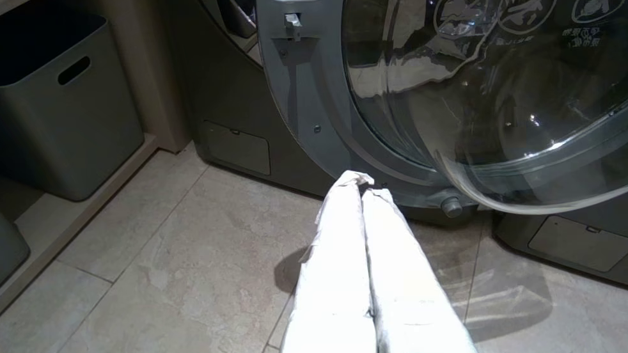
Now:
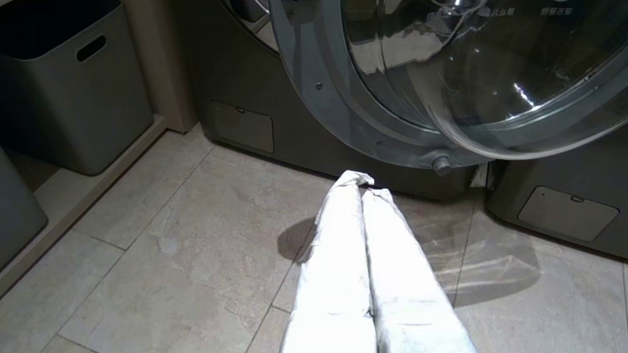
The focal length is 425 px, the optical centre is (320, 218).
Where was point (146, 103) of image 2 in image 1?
[135, 123]
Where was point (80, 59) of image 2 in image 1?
[62, 82]
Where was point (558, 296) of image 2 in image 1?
[572, 331]
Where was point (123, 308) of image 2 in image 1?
[110, 348]
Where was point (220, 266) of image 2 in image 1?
[214, 301]
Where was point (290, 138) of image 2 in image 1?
[287, 161]
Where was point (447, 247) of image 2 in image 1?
[454, 277]
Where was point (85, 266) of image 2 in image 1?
[69, 301]
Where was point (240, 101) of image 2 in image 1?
[234, 123]
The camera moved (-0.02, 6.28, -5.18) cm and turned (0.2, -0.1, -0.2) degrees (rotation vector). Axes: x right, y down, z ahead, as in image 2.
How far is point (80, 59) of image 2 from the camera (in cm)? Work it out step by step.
Match in image 1: (62, 82)
Lens distortion: small
With the camera's turn undone = (62, 82) rotated by (-0.2, 0.1, 0.2) degrees = (64, 83)
Disparity in y = 83 - 59 = 24 px
Pixels from centre = 83 - 218 = -135 px
Depth = (focal length * move down - pixels from centre * move ahead) / disparity = (425 * 6.28 - (-135) * (-5.18)) / 24 = (2669 - 699.3) / 24 = 1969.7 / 24 = 82.1 cm
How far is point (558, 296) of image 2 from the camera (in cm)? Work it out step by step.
Match in image 1: (572, 331)
Lens distortion: small
With the camera's turn undone = (572, 331) rotated by (-0.2, 0.1, 0.2) degrees = (573, 334)
Disparity in y = 334 - 296 = 38 px
Pixels from centre = 334 - 218 = 116 px
Depth = (focal length * move down - pixels from centre * move ahead) / disparity = (425 * 6.28 - 116 * (-5.18)) / 38 = (2669 - (-600.88)) / 38 = 3269.88 / 38 = 86.0 cm
